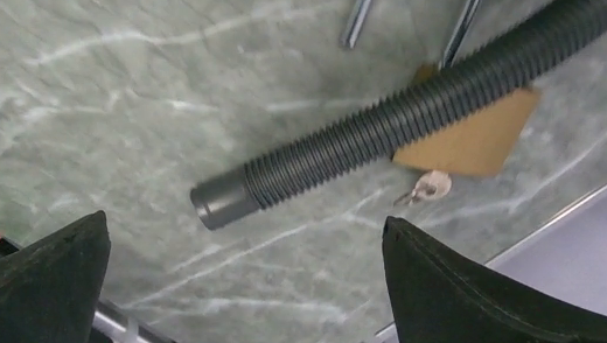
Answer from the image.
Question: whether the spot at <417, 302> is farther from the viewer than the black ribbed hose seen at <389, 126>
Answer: no

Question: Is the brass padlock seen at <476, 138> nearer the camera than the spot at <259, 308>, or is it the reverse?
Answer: brass padlock seen at <476, 138>

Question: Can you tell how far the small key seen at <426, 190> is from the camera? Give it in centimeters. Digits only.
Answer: 28.8

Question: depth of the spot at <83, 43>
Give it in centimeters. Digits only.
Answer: 19.8

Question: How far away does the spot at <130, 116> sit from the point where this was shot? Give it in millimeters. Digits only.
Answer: 221

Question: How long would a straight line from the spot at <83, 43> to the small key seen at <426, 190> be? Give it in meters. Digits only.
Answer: 0.191

